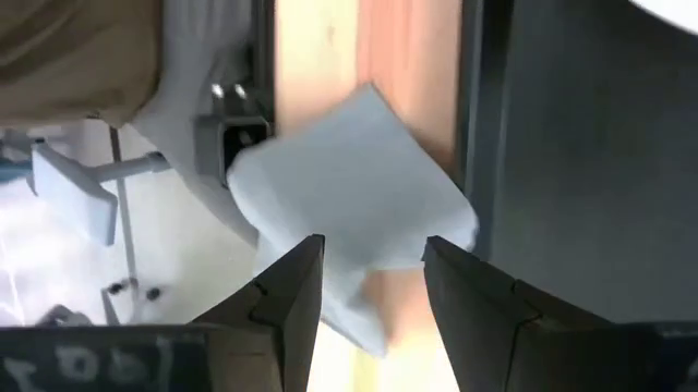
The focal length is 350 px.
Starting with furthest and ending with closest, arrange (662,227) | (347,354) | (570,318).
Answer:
(347,354)
(662,227)
(570,318)

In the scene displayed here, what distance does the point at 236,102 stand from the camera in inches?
10.52

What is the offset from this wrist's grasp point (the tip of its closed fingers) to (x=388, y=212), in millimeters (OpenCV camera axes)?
(14, -8, 97)

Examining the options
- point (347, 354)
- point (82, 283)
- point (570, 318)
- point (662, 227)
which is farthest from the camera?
point (82, 283)

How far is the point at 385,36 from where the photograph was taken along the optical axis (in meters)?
0.209

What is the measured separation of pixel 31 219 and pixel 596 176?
3522 millimetres

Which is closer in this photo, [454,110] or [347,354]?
[454,110]

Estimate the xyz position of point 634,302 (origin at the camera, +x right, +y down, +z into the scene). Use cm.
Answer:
(14.9, 5.6, 18.2)

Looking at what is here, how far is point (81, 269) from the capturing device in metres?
2.475

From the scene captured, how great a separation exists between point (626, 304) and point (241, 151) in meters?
0.252

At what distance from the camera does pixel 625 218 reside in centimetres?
17.4

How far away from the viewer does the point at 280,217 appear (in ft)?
0.722

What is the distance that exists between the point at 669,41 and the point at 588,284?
0.396ft

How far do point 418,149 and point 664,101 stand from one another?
115 millimetres

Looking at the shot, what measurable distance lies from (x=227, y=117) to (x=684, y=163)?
26.1 centimetres

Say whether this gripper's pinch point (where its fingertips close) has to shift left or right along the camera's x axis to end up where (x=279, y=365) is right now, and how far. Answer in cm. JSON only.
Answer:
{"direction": "left", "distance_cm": 2.2}

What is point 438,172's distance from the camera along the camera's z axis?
0.208 m

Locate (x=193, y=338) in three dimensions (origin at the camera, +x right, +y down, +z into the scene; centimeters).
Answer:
(-1.6, 1.5, 3.6)

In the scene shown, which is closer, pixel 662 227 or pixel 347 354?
pixel 662 227

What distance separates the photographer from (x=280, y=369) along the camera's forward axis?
6.4cm

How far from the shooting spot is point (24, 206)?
2639mm

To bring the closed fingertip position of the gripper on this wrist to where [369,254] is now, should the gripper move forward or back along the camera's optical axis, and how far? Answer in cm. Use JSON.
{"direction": "forward", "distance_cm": 9.0}

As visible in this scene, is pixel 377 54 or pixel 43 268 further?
pixel 43 268

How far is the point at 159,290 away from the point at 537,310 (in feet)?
7.813

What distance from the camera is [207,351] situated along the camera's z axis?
38 mm

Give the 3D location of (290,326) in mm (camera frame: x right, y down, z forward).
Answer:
(-11, 26, 69)

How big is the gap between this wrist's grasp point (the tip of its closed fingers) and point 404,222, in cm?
9.5
